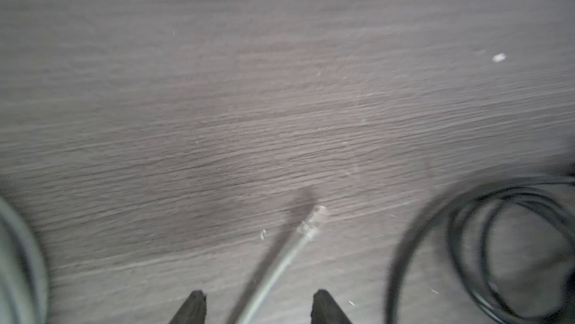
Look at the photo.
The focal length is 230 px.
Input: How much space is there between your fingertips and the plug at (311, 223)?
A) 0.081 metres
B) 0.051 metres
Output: A) 0.081 metres
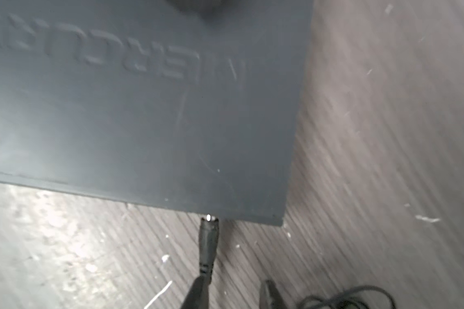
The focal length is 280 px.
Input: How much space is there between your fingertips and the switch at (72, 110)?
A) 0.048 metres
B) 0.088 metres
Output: B) 0.088 metres
